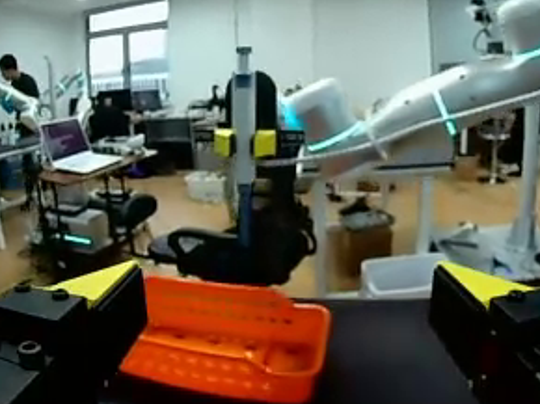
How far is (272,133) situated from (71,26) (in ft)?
21.608

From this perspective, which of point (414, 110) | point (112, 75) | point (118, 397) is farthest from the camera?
point (112, 75)

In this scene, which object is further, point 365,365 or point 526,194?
point 526,194

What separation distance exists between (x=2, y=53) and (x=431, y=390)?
5610 mm

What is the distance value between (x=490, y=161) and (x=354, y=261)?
2.781 meters

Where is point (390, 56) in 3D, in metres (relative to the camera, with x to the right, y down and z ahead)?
(1.586, -1.867, 4.765)

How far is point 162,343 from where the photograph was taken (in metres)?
0.432

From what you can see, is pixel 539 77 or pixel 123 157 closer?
pixel 539 77

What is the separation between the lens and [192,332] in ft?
1.958

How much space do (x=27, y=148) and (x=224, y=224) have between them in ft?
5.725

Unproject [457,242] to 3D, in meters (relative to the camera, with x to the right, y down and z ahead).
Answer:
(1.138, 0.292, 2.248)

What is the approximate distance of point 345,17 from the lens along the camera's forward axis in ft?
15.462

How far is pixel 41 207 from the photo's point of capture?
1.990 m

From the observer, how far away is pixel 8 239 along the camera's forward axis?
278.1 centimetres

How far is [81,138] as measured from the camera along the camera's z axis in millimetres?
2148

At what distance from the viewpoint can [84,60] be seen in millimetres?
5527

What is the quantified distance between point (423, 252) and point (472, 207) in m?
1.766

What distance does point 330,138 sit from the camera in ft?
2.101

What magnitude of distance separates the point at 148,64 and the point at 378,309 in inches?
218.06

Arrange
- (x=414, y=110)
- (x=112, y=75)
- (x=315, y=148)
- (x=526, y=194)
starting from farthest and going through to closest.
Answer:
(x=112, y=75) → (x=526, y=194) → (x=315, y=148) → (x=414, y=110)

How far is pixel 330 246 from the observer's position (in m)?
2.432

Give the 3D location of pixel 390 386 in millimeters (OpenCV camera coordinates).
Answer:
(147, 242, 452)

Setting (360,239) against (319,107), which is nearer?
(319,107)
